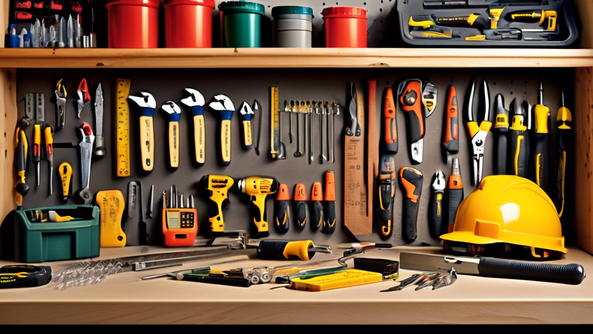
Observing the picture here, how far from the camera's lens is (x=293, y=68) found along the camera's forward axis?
2.03m

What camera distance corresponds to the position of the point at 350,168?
6.68ft

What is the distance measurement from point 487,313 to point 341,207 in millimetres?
825

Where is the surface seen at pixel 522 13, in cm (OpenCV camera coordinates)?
(75, -51, 186)

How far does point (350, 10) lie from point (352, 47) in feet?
0.39

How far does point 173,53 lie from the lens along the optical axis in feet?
5.75

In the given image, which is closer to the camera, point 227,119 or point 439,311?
point 439,311

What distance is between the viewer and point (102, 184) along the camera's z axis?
2021 mm

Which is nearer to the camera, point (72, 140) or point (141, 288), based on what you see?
point (141, 288)

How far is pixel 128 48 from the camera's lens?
70.6 inches

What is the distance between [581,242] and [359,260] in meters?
0.87

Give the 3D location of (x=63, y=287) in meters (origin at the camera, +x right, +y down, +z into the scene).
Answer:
(-0.59, 0.31, 1.42)

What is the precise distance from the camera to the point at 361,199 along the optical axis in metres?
2.04

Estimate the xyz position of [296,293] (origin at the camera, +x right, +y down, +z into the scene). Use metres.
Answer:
(0.00, 0.31, 1.37)

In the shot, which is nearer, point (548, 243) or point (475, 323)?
point (475, 323)

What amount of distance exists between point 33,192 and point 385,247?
4.14ft

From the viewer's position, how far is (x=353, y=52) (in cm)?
176

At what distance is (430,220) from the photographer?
2053 millimetres

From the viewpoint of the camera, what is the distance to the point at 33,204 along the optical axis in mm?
2004

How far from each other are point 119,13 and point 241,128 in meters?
0.56

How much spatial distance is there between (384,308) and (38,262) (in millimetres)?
1083
